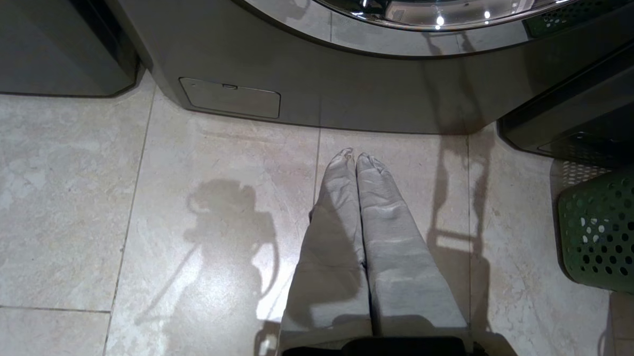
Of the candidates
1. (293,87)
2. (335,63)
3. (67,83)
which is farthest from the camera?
(67,83)

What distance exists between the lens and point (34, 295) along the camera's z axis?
59.9cm

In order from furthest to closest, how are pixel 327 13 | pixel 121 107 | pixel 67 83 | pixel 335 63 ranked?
pixel 121 107, pixel 67 83, pixel 335 63, pixel 327 13

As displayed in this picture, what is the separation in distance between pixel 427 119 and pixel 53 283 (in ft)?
2.397

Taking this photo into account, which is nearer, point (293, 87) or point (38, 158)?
point (293, 87)

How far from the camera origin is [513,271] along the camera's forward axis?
717 mm

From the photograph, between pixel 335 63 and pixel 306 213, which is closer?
pixel 335 63

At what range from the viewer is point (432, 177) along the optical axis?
740 millimetres

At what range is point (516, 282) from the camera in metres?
0.713

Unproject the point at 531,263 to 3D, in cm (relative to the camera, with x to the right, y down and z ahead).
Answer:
(45.5, 18.2, 72.6)

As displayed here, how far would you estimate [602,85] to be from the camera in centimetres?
53.2

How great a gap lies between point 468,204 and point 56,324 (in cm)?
80.2

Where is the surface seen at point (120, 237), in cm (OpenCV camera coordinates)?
(-35.5, 10.8, 63.6)

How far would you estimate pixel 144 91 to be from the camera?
696 millimetres

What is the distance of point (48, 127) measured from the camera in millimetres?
658

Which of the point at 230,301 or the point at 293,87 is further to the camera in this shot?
the point at 230,301

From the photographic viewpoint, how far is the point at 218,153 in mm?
692

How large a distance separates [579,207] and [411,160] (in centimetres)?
34.6

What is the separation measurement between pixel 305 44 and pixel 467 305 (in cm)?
58.4

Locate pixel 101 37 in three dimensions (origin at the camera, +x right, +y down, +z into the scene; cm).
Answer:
(-32.9, -21.4, 54.3)

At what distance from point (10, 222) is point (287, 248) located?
48.8 cm

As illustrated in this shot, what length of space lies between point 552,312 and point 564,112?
0.412 metres

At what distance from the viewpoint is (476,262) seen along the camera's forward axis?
2.331 ft
